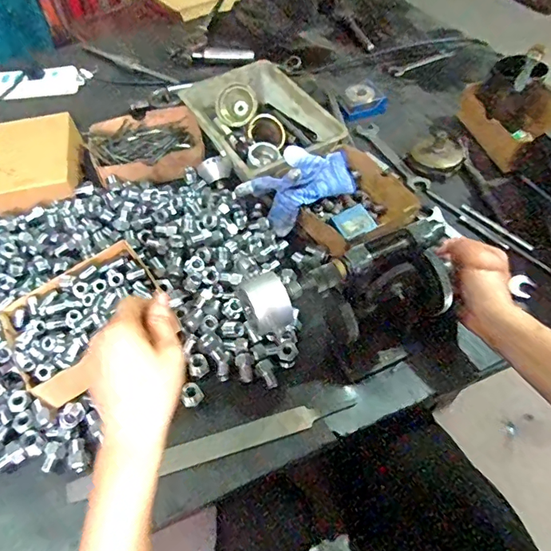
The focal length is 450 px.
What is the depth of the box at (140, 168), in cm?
72.0
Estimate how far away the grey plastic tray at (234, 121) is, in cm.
72.5
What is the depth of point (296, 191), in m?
0.584
